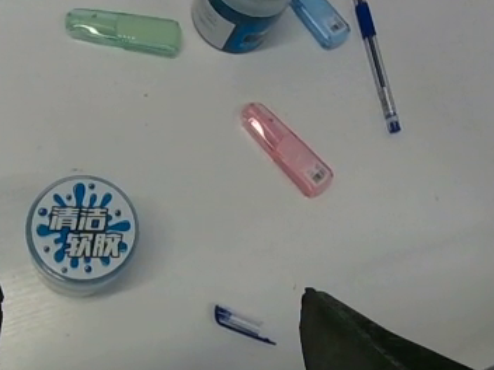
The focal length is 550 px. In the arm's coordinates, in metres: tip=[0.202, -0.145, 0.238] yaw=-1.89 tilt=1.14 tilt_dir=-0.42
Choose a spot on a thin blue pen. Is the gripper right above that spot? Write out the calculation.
Thin blue pen: pixel (364, 17)
Spot straight below the gripper: (87, 340)
Error right in the image ≈ 0.213 m
Error up in the image ≈ 0.266 m
Image right, in the arm's axes = (cos(yaw), sin(yaw)) = (cos(-1.89), sin(-1.89)) = (-0.314, -0.949)
Image up, in the arm's axes = (-sin(yaw), cos(yaw)) = (0.949, -0.314)
Move = error right × image right + error up × image up = 0.213 × (-0.314, -0.949) + 0.266 × (0.949, -0.314) = (0.186, -0.286) m
Target = tip + move = (0.202, -0.145) + (0.186, -0.286) = (0.388, -0.431) m
Length of the move = √(0.186² + (-0.286)²) = 0.341 m
Lined up (within 0.02 m)? 0.341 ≥ 0.02, so no
